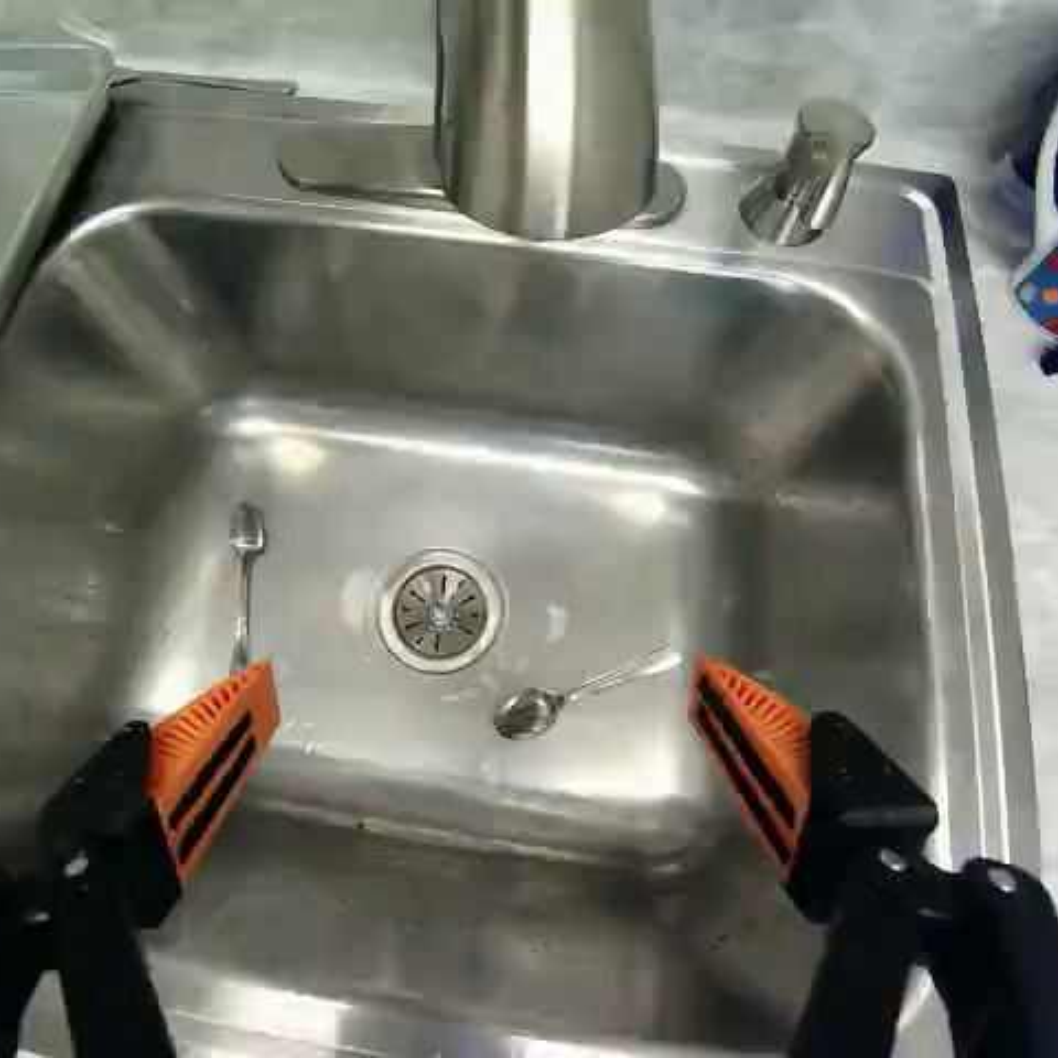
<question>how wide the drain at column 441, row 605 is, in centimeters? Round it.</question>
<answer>About 11 centimeters</answer>
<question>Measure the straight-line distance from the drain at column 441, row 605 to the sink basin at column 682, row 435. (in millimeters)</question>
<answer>About 261 millimeters</answer>
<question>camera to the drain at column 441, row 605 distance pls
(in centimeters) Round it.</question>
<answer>About 48 centimeters</answer>
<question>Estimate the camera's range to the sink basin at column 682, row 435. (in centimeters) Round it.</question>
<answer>About 46 centimeters</answer>
